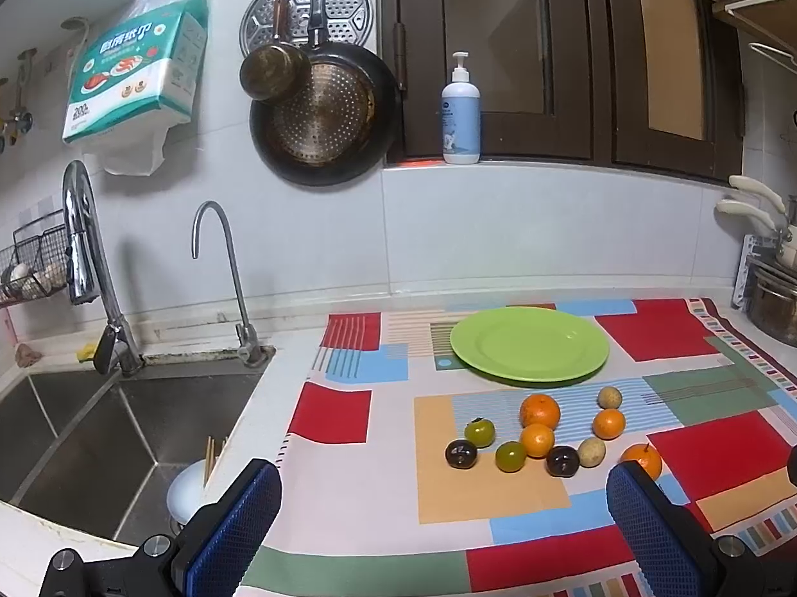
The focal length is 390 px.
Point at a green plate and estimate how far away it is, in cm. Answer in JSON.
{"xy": [530, 343], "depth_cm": 55.5}
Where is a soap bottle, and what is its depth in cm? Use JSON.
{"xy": [461, 108], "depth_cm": 51.6}
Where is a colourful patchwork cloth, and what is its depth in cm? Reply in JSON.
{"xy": [724, 447], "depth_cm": 33.9}
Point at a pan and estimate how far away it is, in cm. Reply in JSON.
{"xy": [319, 115], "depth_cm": 45.9}
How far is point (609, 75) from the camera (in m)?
0.543
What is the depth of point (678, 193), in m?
0.592
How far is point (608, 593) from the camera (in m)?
0.224
